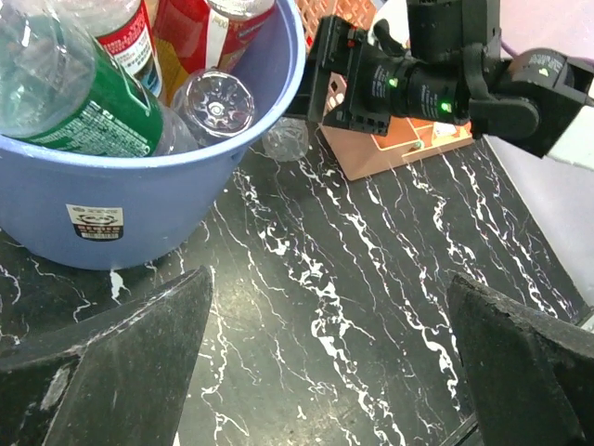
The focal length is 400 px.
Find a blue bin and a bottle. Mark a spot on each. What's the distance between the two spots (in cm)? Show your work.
Blue bin: pixel (26, 180), depth ~ 20.9 cm
Bottle: pixel (40, 87), depth ~ 16.4 cm
Difference in the image plane ~ 5.2 cm
Depth difference = 20.9 - 16.4 = 4.5 cm
Total distance = sqrt(difference in the image plane**2 + depth difference**2) = sqrt(5.2**2 + 4.5**2) = 6.9 cm
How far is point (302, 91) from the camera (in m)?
0.411
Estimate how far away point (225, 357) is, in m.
0.435
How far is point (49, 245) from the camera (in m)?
0.322
